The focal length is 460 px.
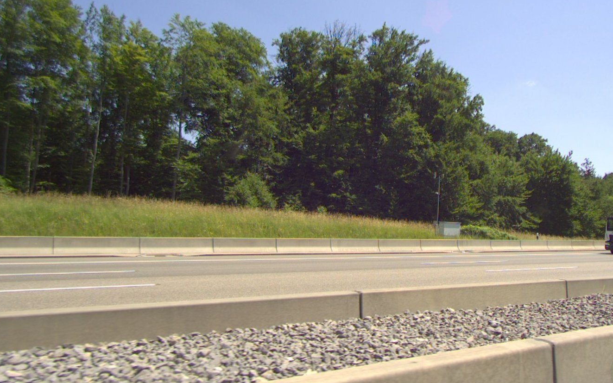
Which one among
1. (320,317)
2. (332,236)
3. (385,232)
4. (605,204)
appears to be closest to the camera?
(320,317)

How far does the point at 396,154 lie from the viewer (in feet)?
178

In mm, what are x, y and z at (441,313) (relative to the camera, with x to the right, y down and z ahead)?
(1404, 1215, 4598)

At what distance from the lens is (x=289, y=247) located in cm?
2546

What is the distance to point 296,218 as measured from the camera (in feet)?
107

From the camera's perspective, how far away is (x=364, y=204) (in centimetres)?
5127

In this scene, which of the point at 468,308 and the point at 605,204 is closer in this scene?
the point at 468,308

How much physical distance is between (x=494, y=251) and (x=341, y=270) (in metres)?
16.4

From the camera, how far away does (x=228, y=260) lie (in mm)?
17578

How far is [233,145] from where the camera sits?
54.9 metres

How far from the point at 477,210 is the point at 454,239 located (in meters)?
27.7

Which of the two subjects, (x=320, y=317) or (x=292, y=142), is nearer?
(x=320, y=317)

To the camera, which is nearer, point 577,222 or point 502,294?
point 502,294

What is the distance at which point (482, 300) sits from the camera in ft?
17.6

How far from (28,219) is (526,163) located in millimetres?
65441

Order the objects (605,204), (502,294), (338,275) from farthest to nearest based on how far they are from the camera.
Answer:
1. (605,204)
2. (338,275)
3. (502,294)

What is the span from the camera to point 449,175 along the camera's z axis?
1954 inches

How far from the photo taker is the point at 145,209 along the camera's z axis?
2832cm

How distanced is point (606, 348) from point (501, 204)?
62373 millimetres

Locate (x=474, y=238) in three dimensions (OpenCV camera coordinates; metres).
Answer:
(12.36, 3.32, 32.76)

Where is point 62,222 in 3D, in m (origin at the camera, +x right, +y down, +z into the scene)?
(-13.01, 1.61, 25.13)

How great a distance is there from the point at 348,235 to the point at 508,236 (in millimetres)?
15005

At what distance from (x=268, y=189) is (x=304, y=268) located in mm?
41159
